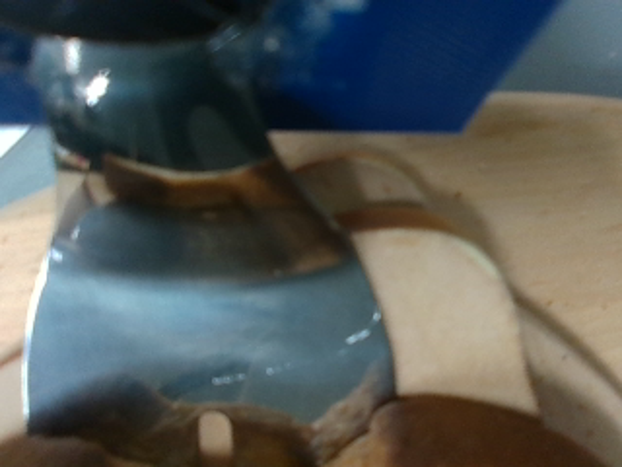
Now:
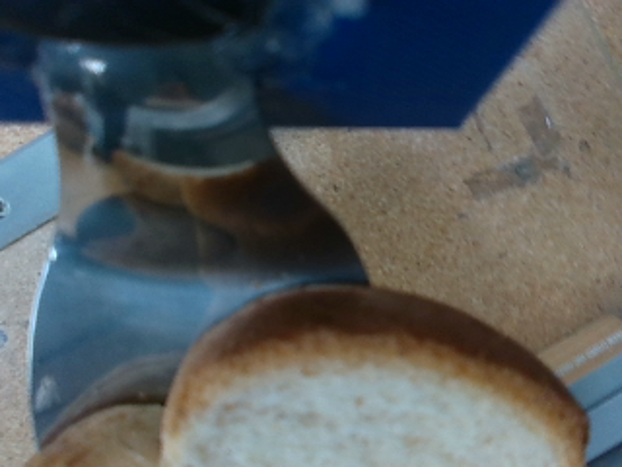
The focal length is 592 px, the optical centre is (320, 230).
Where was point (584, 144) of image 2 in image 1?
out of view
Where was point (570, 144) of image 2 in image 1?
out of view
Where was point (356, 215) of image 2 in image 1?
out of view
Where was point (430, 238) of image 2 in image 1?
out of view
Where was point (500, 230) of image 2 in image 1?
out of view
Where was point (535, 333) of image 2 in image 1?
out of view
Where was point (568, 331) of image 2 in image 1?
out of view
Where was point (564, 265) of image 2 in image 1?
out of view
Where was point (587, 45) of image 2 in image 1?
out of view
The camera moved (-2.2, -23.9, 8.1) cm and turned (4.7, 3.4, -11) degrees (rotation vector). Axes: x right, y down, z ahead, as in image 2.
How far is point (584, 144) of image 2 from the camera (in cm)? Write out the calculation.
Same point in image 1: out of view, so can't triangulate
Estimated depth ≈ 25.4 cm
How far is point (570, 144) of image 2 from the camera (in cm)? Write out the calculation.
Same point in image 1: out of view, so can't triangulate
Estimated depth ≈ 25.4 cm
